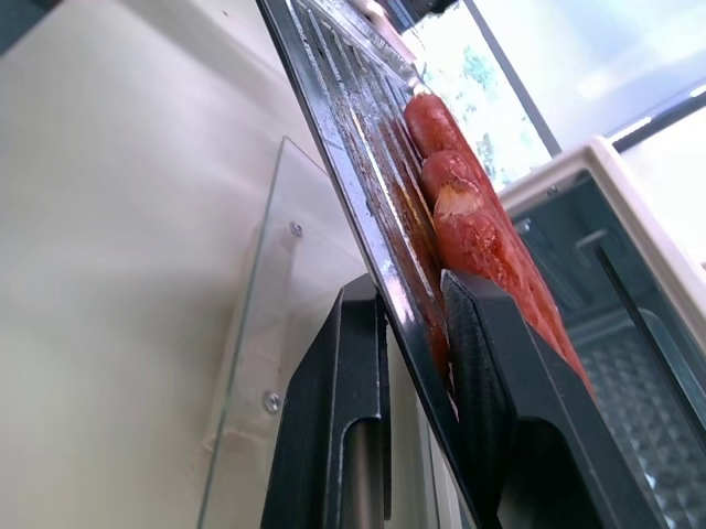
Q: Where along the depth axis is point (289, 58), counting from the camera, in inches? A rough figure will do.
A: 4
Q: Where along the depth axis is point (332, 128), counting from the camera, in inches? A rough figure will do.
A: 4
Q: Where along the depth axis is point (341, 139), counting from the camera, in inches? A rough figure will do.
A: 4
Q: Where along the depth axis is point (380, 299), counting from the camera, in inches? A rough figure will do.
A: 3
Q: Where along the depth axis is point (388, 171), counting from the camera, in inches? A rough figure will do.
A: 5
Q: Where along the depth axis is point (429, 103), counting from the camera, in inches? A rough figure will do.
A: 6
